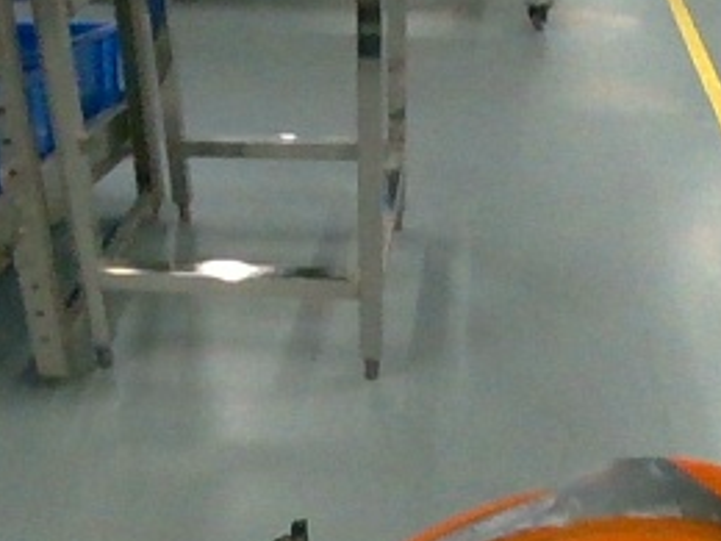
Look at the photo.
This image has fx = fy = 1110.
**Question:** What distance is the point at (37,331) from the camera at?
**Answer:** Approx. 1.85 metres

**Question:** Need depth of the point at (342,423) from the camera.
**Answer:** Approx. 1.82 metres

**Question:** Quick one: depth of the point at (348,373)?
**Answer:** Approx. 1.94 metres

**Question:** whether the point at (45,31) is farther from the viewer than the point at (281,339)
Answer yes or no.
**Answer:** No

